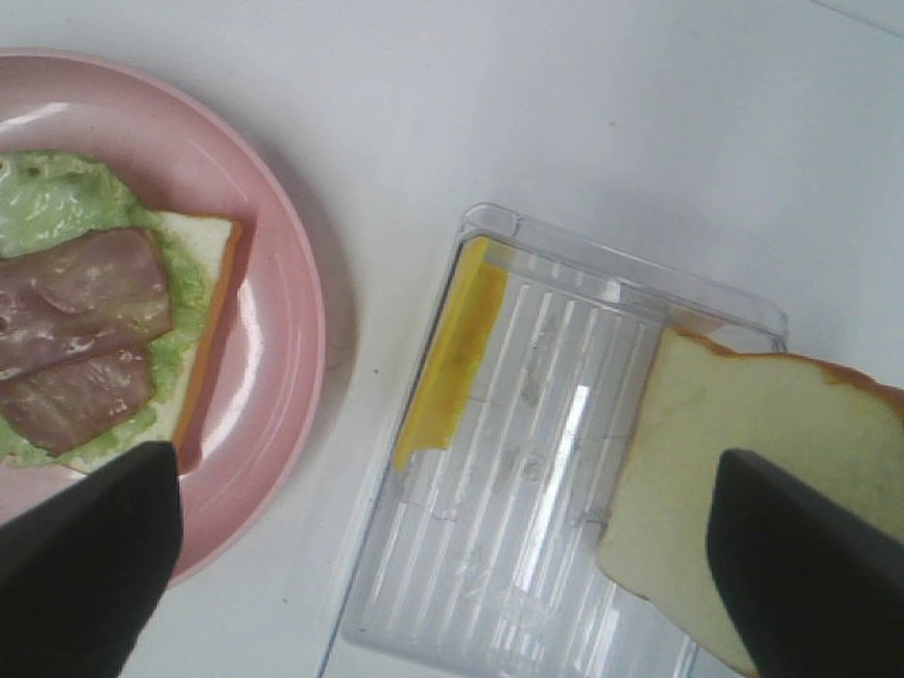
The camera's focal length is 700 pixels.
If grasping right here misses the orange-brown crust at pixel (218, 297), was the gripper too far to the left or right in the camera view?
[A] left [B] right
B
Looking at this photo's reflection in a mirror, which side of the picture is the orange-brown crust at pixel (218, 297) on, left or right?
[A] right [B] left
A
